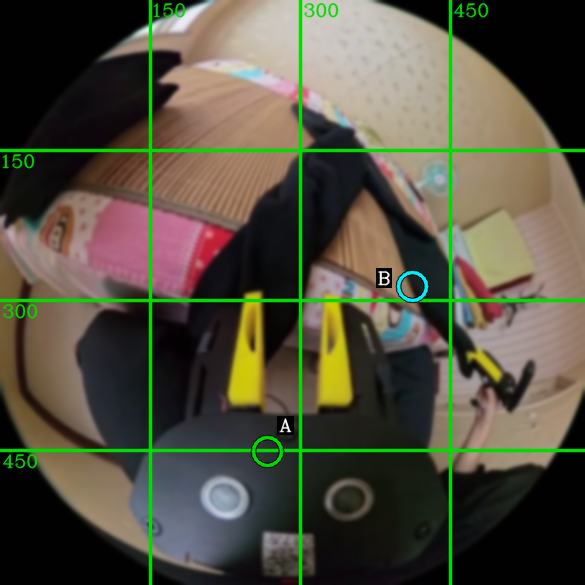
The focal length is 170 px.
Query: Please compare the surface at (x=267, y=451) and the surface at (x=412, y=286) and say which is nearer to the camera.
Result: surface at (x=267, y=451)
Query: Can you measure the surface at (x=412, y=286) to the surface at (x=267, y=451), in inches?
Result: 18.5
